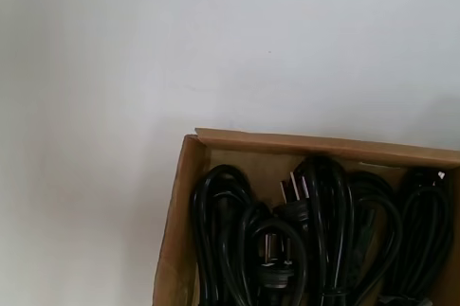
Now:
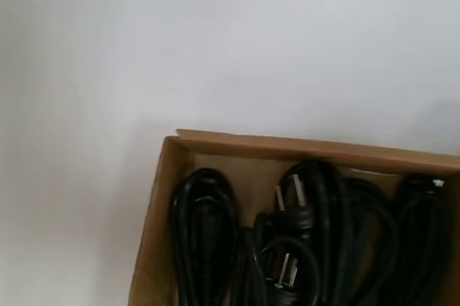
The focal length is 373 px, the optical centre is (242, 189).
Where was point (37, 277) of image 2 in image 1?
[68, 265]
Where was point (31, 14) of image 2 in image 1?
[56, 21]
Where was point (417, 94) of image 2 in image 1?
[422, 90]
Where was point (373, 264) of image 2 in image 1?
[379, 252]
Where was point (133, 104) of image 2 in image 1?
[153, 104]
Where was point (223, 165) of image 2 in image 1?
[239, 160]
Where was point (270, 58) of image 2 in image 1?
[281, 58]
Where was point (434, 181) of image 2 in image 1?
[437, 174]
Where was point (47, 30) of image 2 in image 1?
[71, 36]
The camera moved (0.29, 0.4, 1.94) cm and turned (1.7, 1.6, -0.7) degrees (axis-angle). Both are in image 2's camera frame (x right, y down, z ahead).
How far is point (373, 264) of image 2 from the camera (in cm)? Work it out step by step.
Same point in image 1: (379, 252)
Lens distortion: small
Corrected for the turn = (379, 252) rotated by (-1.7, -1.6, 0.7) degrees = (367, 264)
Disparity in x = 367 - 373 = -6 px, too small to triangulate
Depth ≈ 25.5 cm
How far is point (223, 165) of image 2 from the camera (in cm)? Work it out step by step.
Same point in image 1: (239, 160)
Lens distortion: small
Corrected for the turn = (239, 160) rotated by (-1.7, -1.6, 0.7) degrees = (229, 171)
Disparity in x = 229 - 223 = 6 px, too small to triangulate
Depth ≈ 27.3 cm
